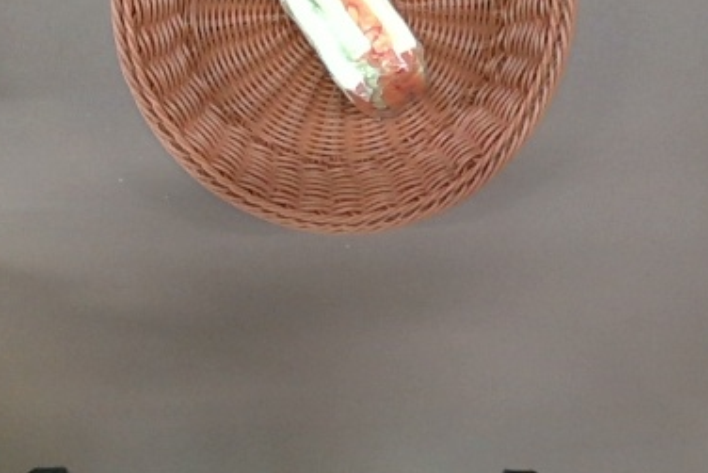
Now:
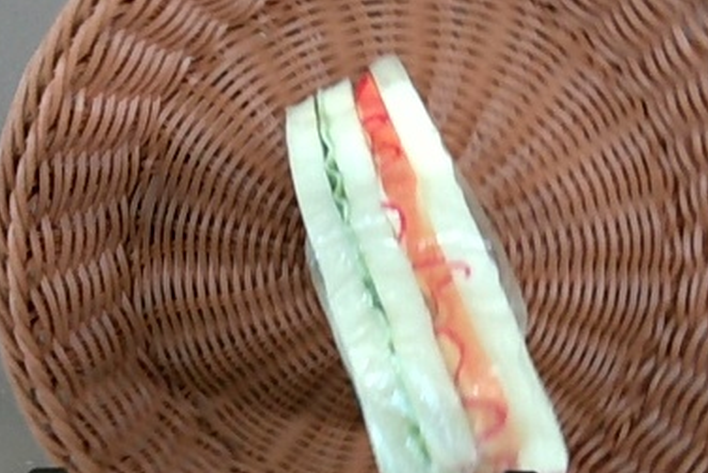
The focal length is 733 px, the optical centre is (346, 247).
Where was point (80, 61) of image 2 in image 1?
out of view
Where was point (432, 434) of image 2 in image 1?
[350, 48]
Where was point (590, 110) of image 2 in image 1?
out of view
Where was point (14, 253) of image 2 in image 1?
[132, 47]
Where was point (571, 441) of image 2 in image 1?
[469, 93]
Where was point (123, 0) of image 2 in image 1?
out of view
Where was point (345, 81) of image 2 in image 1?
out of view
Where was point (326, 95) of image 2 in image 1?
out of view
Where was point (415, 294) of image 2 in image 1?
out of view
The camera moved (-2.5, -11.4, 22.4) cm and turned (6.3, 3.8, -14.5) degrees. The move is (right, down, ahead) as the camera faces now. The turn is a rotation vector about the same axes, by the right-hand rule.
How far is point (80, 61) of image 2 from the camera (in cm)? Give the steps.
Match in image 1: out of view, so can't triangulate
Depth by eye ≈ 23.8 cm
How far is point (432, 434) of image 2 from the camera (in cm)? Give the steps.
Match in image 1: (350, 48)
Lens distortion: small
Corrected for the turn = (350, 48) rotated by (-6.3, -3.8, 14.5) degrees = (341, 133)
Parallax in y = 133 - 434 = -301 px
Pixels from centre = 133 - 247 = -114 px
Depth = (focal length × move down - pixels from centre × move ahead) / parallax = (733 × (-11.4) - (-114) × 22.4) / (-301) = (-8356.2 - (-2553.6)) / (-301) = -5802.6 / (-301) = 19.3 cm
